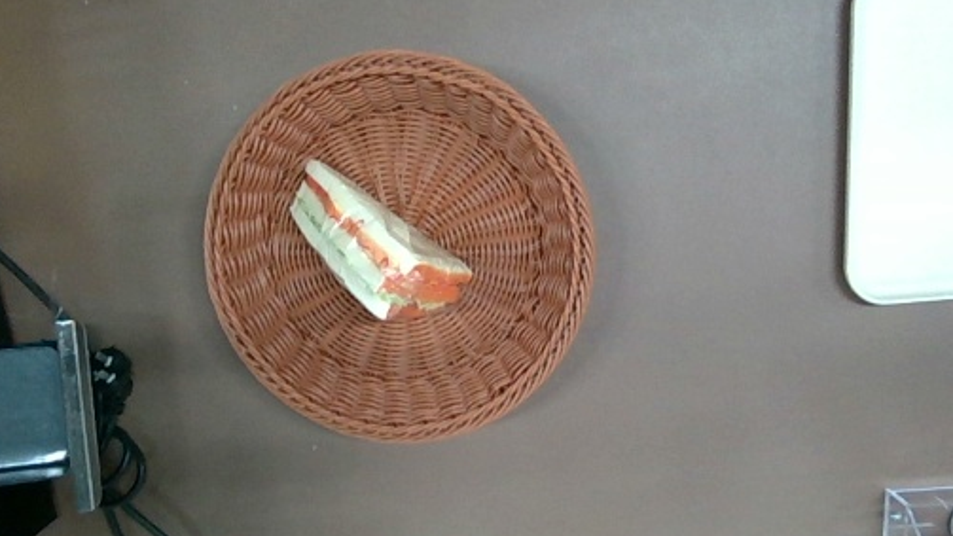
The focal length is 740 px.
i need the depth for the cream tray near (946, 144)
58 cm
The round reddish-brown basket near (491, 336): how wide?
29 cm
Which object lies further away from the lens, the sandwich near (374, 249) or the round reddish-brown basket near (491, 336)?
The round reddish-brown basket
